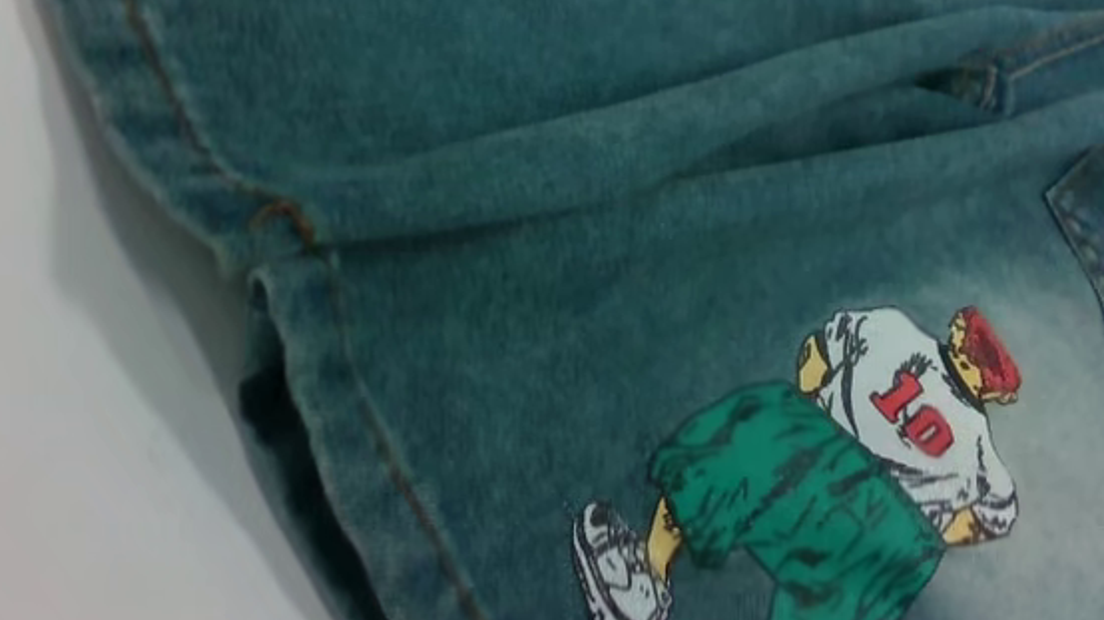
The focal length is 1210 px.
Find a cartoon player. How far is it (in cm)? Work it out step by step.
Position in the image: (851, 473)
Edges: (725, 397), (906, 608)
Size in pixels = √((906 − 725)² + (608 − 397)²) = 278 px
Actual size ≈ 5.6 cm
Distance from the camera = focal length × actual size / size in pixels = 1210 × 5.6 / 278 = 24.4 cm
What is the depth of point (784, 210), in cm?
25.9
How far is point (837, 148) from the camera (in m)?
0.294
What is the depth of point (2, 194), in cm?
18.6
